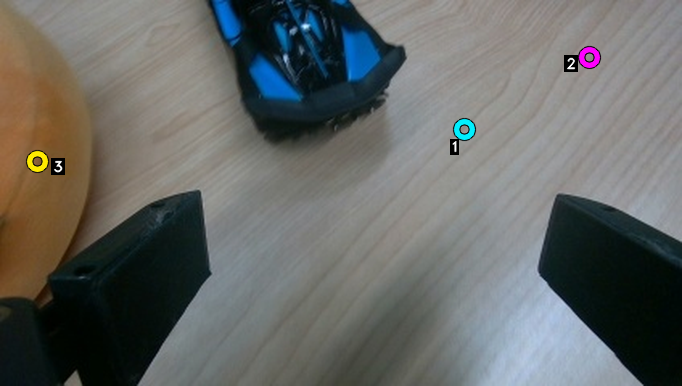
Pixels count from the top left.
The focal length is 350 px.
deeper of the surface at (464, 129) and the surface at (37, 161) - The surface at (464, 129).
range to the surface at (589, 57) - 0.178 metres.
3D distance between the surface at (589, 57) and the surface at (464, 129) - 0.082 metres.
